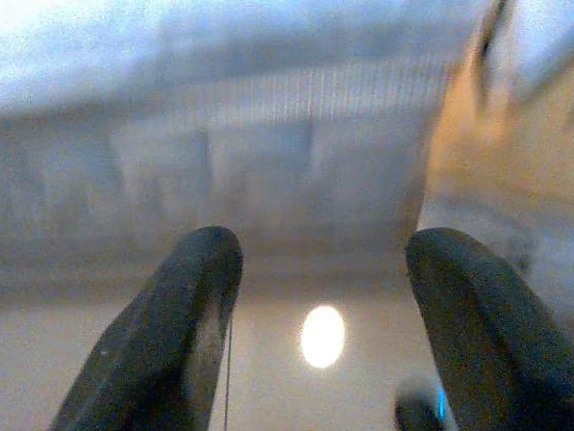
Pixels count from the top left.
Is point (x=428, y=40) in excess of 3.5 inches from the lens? yes
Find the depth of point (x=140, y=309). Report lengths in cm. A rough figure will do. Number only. 7
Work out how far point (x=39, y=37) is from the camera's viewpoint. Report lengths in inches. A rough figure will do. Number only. 8
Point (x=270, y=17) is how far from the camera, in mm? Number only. 188
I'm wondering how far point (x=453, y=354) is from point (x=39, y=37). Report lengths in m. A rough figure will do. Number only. 0.22
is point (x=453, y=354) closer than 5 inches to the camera yes
